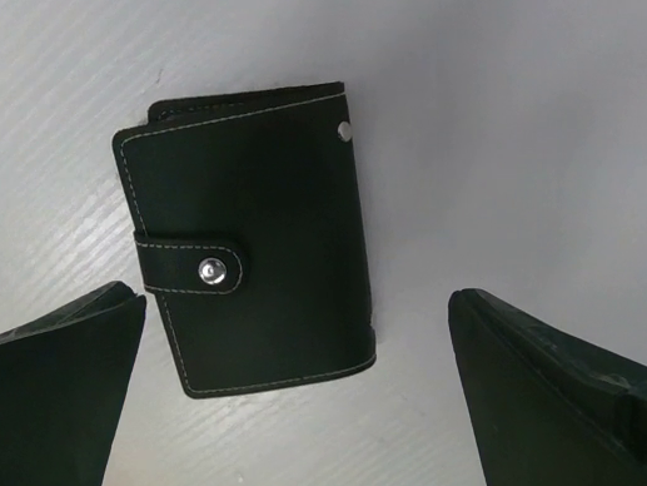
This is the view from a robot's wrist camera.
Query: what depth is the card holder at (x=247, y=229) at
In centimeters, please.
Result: Around 19.2 centimeters.
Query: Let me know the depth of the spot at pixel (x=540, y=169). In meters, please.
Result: The camera is 0.208 meters from the spot at pixel (x=540, y=169).
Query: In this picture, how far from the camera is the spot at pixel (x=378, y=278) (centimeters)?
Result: 21.7 centimeters or so.
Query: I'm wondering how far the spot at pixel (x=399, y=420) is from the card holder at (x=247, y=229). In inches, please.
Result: I get 4.3 inches.
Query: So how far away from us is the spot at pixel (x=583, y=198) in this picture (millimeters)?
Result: Around 212 millimeters.
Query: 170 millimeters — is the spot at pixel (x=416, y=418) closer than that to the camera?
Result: No
